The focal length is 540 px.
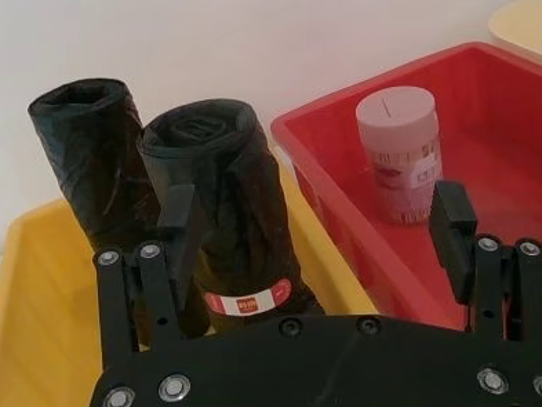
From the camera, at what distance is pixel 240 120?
197 millimetres

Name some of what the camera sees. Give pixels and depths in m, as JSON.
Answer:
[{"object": "garbage bag", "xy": [221, 196], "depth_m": 0.193}]

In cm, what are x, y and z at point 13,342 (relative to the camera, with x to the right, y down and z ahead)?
(-13.3, 7.1, 29.3)

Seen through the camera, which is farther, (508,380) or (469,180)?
(469,180)

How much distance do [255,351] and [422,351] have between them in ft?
0.117

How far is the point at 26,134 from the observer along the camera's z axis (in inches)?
16.37

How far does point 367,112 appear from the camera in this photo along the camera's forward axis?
0.353 meters

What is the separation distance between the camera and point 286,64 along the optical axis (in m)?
0.474

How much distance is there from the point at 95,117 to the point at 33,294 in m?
0.144

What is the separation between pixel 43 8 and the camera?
0.382m

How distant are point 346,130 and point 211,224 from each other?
0.246m

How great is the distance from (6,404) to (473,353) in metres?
0.225

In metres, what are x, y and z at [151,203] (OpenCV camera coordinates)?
(-0.063, 0.000, 0.290)

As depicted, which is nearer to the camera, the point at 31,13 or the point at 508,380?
the point at 508,380

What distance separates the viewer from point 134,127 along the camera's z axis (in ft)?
0.902

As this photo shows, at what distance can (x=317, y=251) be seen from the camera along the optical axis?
0.274 m

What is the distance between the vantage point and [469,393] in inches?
4.31

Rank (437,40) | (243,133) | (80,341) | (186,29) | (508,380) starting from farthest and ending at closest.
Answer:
(437,40), (186,29), (80,341), (243,133), (508,380)
